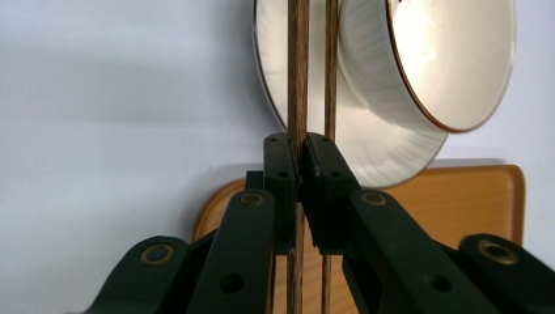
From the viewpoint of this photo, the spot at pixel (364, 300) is 6.7 centimetres away.
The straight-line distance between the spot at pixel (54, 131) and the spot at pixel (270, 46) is 11.2 centimetres.
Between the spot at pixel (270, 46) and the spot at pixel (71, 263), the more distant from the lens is the spot at pixel (270, 46).
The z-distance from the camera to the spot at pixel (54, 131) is 12.1 centimetres.
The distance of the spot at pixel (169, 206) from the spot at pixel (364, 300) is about 11.3 centimetres.
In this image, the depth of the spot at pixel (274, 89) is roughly 15.6 centimetres.
